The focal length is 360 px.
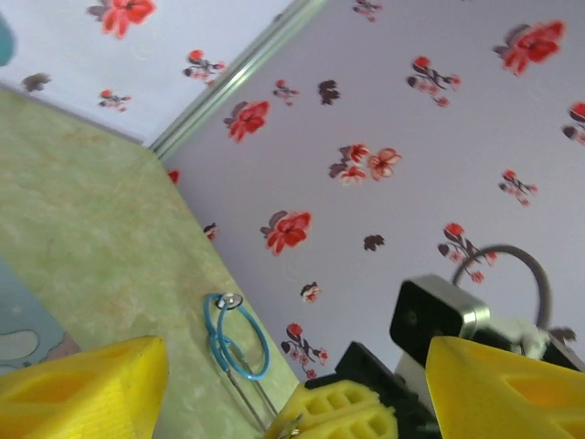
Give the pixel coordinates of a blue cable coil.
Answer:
(235, 336)

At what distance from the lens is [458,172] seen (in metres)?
0.679

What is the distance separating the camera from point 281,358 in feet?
2.182

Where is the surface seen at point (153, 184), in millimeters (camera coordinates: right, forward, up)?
(-284, 730, 71)

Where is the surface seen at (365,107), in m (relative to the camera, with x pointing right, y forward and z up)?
(0.151, 0.747, 0.233)

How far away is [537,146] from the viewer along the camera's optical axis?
63.9cm

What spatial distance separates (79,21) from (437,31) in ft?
2.115

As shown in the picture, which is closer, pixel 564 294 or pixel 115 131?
pixel 564 294

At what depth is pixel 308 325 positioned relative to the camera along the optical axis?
2.436 ft

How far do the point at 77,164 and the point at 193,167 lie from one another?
1.061 feet

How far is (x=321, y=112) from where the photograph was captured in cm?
77.7

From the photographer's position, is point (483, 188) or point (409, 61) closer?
point (483, 188)

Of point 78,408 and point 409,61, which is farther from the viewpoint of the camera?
point 409,61

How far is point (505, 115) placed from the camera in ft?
2.168

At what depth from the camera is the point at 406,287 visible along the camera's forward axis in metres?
0.198

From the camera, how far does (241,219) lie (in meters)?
0.814

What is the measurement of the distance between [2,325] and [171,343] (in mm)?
246

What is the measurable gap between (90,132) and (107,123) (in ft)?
0.257
